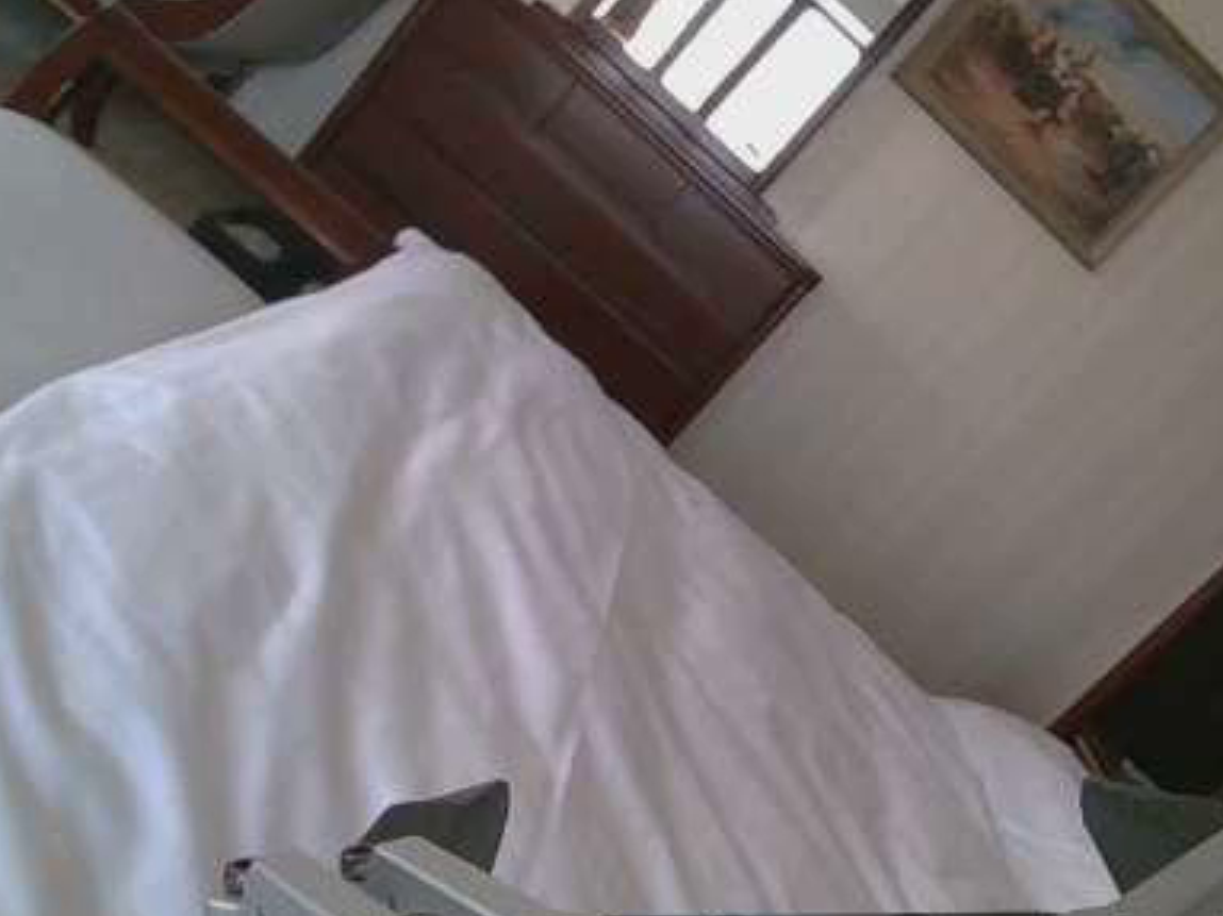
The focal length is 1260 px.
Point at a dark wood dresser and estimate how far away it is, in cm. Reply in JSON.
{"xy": [486, 132], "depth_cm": 305.0}
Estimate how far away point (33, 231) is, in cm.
127.3
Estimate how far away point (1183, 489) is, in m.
3.79
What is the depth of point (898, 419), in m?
3.72
